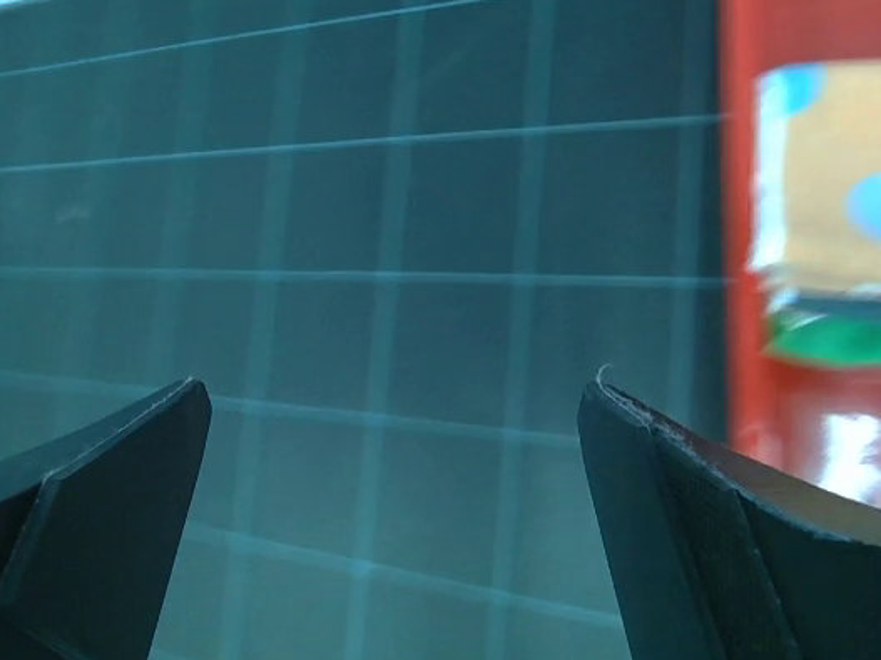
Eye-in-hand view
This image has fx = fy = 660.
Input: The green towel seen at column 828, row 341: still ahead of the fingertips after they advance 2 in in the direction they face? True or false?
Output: true
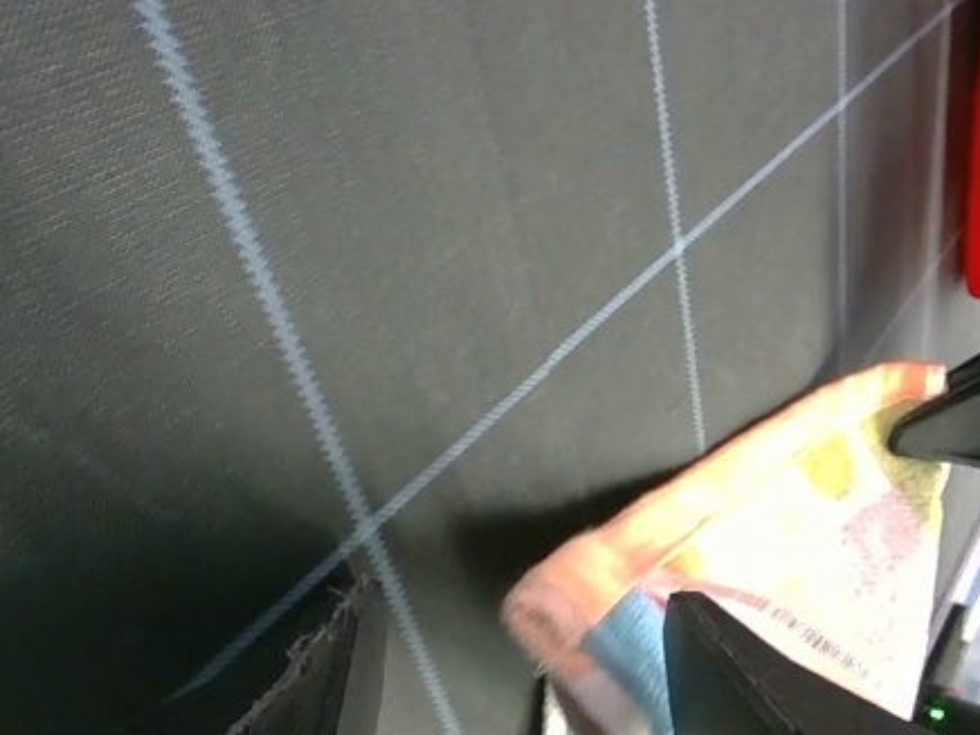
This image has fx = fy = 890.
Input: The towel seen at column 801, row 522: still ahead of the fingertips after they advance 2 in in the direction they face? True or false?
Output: true
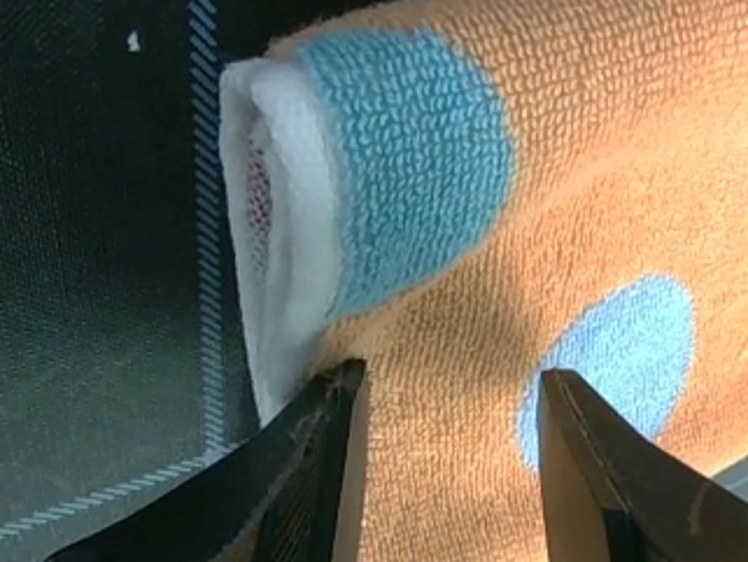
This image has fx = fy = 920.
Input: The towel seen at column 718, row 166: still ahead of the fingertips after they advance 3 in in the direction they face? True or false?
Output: false
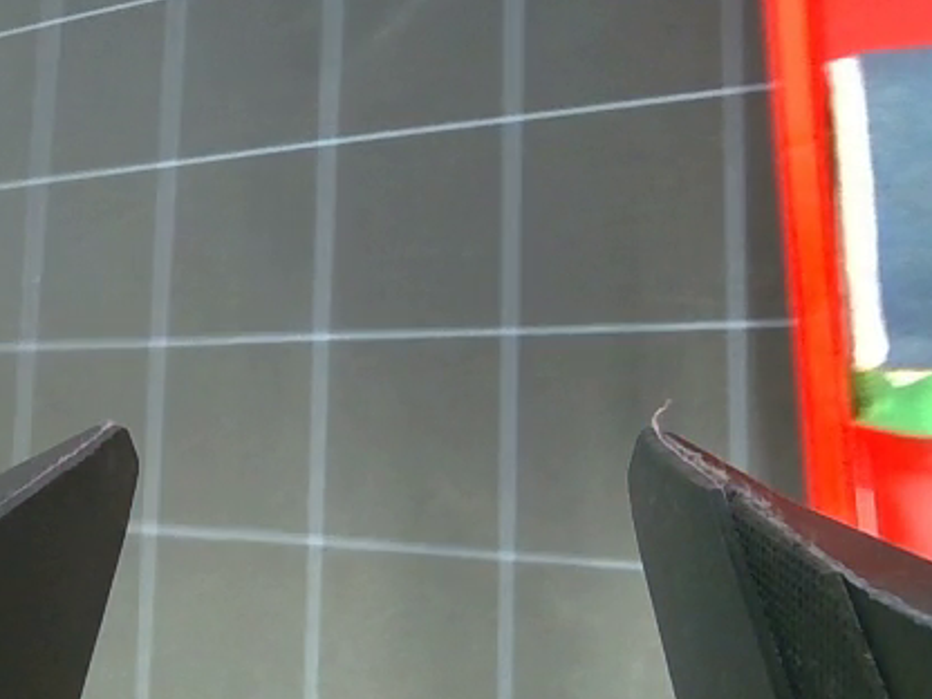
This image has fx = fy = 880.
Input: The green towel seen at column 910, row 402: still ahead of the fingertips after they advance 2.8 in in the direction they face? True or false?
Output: true
